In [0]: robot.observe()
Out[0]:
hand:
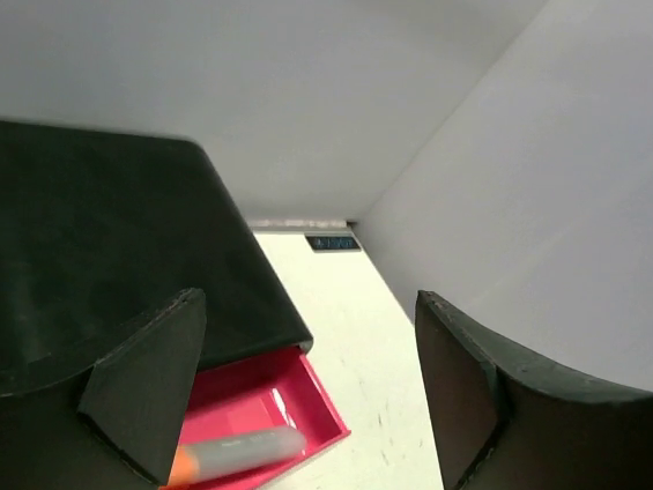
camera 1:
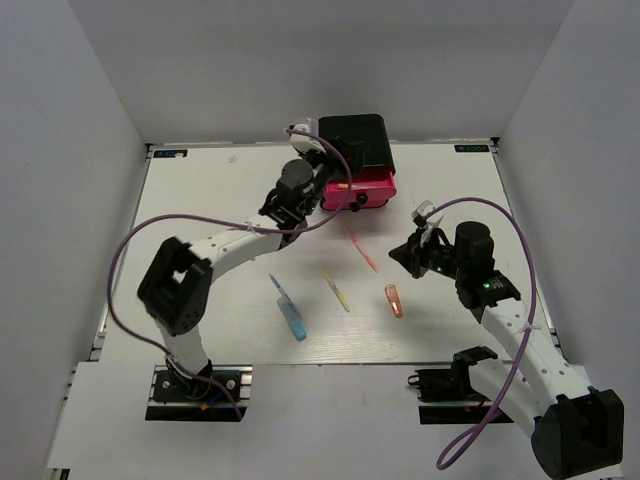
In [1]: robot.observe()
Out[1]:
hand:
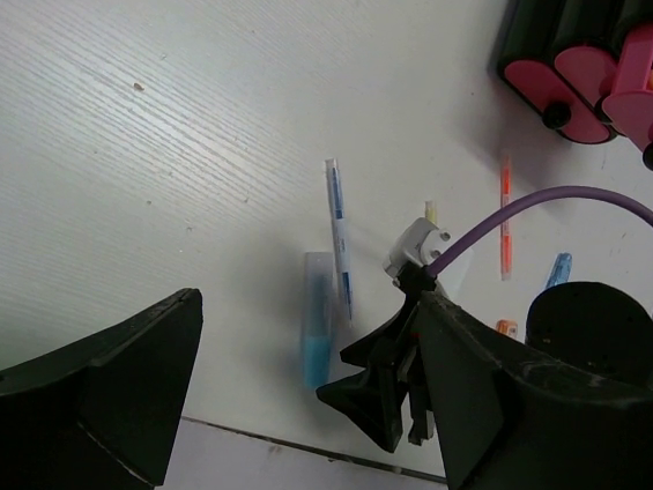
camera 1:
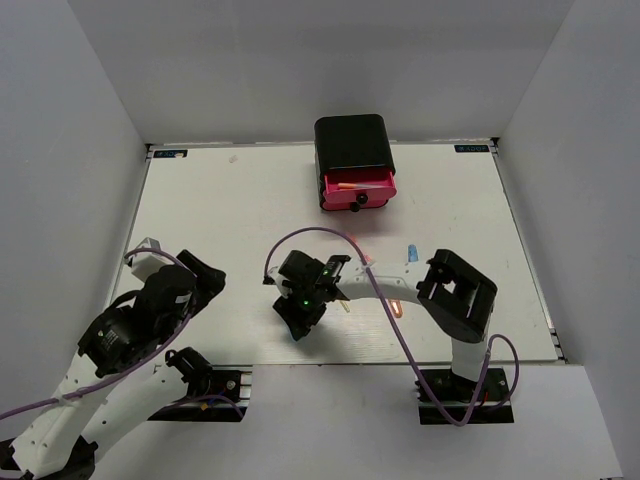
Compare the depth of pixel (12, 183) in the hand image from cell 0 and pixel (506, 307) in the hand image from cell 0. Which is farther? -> Pixel (506, 307) in the hand image from cell 0
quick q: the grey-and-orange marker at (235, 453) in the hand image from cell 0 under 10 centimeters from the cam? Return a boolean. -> False
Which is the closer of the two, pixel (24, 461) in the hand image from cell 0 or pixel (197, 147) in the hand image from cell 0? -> Pixel (24, 461) in the hand image from cell 0
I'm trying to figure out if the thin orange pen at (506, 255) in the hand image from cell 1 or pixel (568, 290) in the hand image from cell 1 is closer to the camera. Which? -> Pixel (568, 290) in the hand image from cell 1
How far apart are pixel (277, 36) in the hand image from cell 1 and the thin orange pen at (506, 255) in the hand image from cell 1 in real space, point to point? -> 35.5 centimeters
